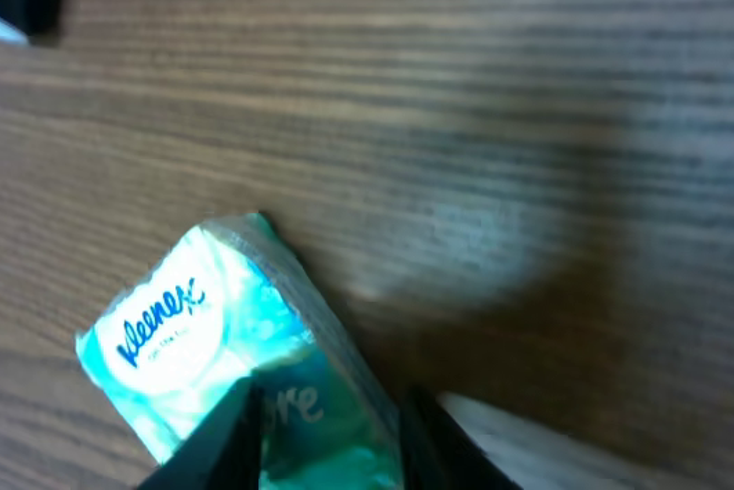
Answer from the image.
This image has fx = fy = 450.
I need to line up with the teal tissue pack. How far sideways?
2.4 cm left
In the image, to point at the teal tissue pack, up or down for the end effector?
Up
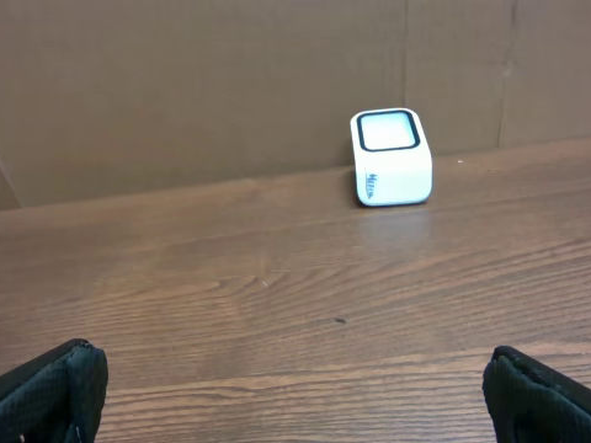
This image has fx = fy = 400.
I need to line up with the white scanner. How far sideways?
11.8 cm right
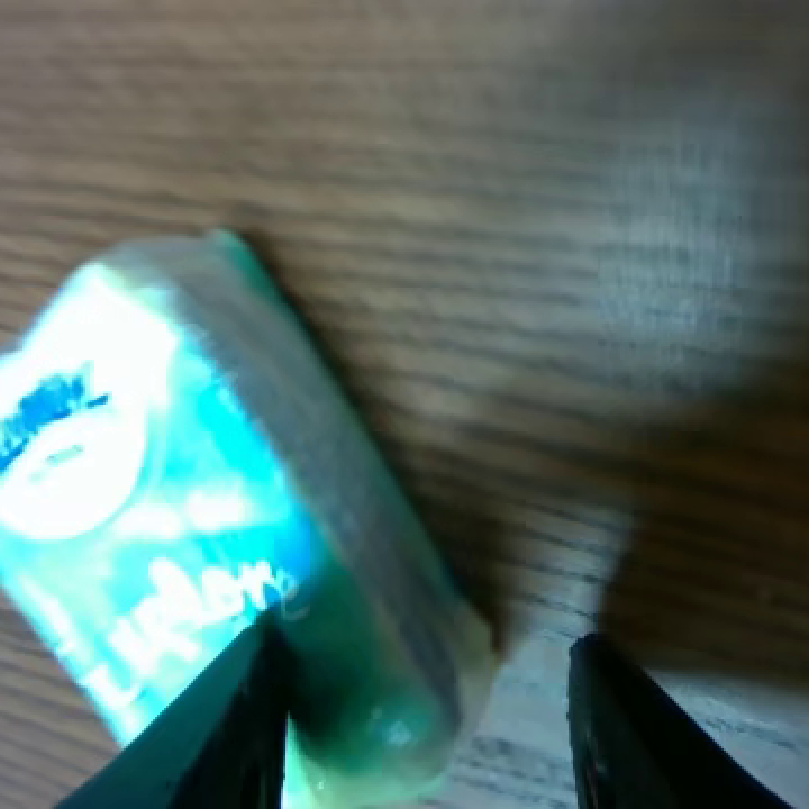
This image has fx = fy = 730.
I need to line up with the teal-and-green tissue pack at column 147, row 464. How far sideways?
3.6 cm left
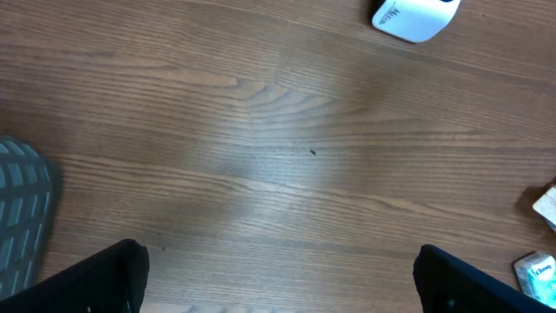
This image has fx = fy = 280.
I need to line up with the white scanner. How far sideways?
16.9 cm right
